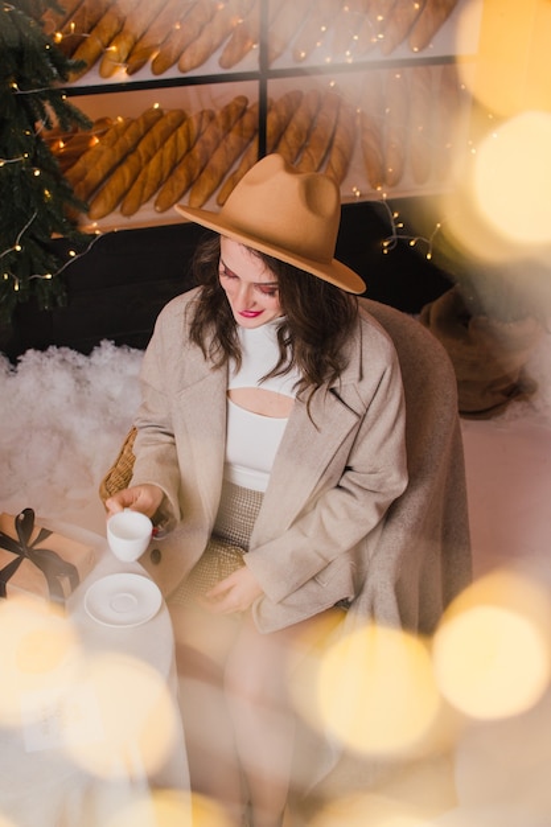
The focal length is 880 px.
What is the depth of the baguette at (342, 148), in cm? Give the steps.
Edges: (352, 107), (334, 181)
Actual span ≈ 25.2 cm
Span in pixels = √((352 − 334)² + (181 − 107)²) = 76 px
Distance = focal length × actual span ÷ span in pixels = 880 × 25.2 ÷ 76 = 291.8 cm
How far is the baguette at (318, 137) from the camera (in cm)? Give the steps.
Edges: (336, 94), (305, 172)
Actual span ≈ 27.6 cm
Span in pixels = √((336 − 305)² + (172 − 94)²) = 84 px
Distance = focal length × actual span ÷ span in pixels = 880 × 27.6 ÷ 84 = 289.1 cm
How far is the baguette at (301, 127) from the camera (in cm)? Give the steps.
Edges: (318, 91), (284, 159)
Actual span ≈ 24.6 cm
Span in pixels = √((318 − 284)² + (159 − 91)²) = 76 px
Distance = focal length × actual span ÷ span in pixels = 880 × 24.6 ÷ 76 = 284.8 cm
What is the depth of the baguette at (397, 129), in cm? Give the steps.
Edges: (398, 70), (392, 188)
Actual span ≈ 39.6 cm
Span in pixels = √((398 − 392)² + (188 − 70)²) = 118 px
Distance = focal length × actual span ÷ span in pixels = 880 × 39.6 ÷ 118 = 295.3 cm
